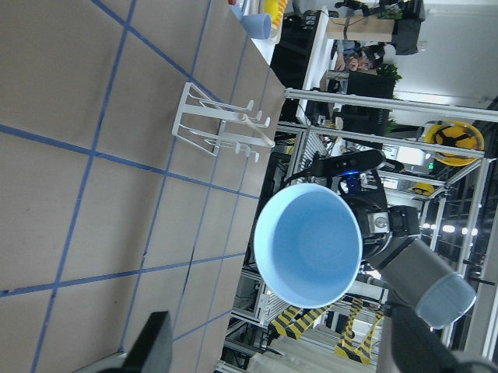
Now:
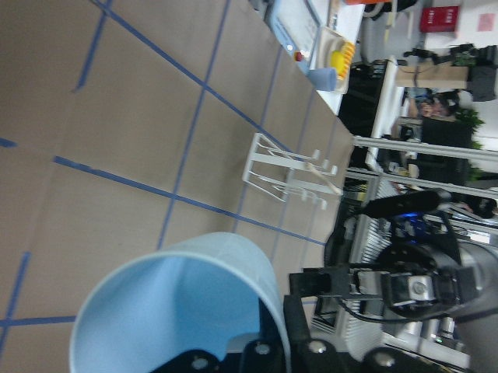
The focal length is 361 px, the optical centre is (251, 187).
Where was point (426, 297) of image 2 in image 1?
moved
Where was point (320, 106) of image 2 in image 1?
[253, 55]
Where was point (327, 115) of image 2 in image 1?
[260, 65]
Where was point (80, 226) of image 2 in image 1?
out of view
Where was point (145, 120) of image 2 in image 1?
[52, 64]
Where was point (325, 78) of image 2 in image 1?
[259, 26]
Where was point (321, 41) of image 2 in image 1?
out of view
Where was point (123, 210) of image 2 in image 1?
[31, 170]
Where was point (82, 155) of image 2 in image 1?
out of view
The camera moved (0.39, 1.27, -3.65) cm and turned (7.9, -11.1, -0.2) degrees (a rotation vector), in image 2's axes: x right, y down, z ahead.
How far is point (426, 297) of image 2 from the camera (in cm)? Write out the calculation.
Same point in image 1: it moved, so can't triangulate
Estimated depth ≈ 28.0 cm
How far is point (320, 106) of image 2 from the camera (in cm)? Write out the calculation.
Same point in image 1: (253, 55)
Lens distortion: small
With the camera's turn undone = (253, 55) rotated by (-7.9, 11.1, 0.2) degrees = (323, 107)
Shift in x = 323 - 320 = 3 px, too small to triangulate
Estimated depth ≈ 122.7 cm
